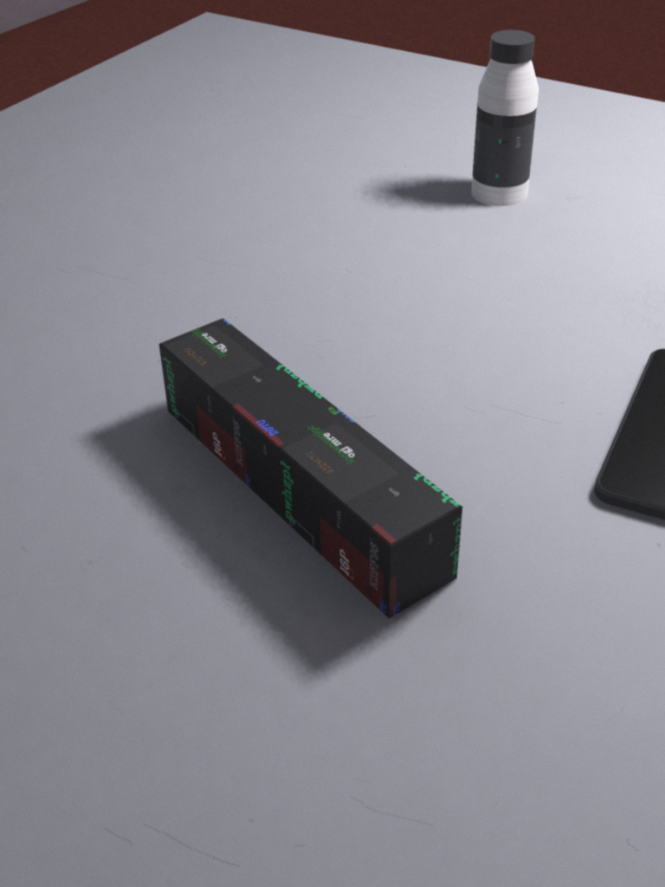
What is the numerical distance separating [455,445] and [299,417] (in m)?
0.10

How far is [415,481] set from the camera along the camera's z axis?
50.8 centimetres

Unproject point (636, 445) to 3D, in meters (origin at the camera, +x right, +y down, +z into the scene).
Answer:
(0.162, 0.001, 0.587)

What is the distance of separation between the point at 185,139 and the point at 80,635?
539 millimetres

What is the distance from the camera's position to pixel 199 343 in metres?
0.60

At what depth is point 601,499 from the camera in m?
0.56

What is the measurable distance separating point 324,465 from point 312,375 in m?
0.15

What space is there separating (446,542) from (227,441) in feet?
0.45

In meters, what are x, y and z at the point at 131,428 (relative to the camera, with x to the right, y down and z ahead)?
(-0.113, -0.008, 0.619)

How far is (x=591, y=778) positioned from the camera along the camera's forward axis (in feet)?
1.44

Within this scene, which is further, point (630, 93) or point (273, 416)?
point (630, 93)

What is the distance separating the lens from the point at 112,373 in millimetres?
660

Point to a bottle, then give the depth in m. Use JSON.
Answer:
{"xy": [505, 121], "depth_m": 0.778}

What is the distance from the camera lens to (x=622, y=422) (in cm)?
60.5

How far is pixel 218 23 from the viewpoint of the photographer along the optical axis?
1141 mm

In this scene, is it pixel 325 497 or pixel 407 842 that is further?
pixel 325 497

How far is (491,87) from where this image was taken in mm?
770

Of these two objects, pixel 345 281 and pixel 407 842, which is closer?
pixel 407 842
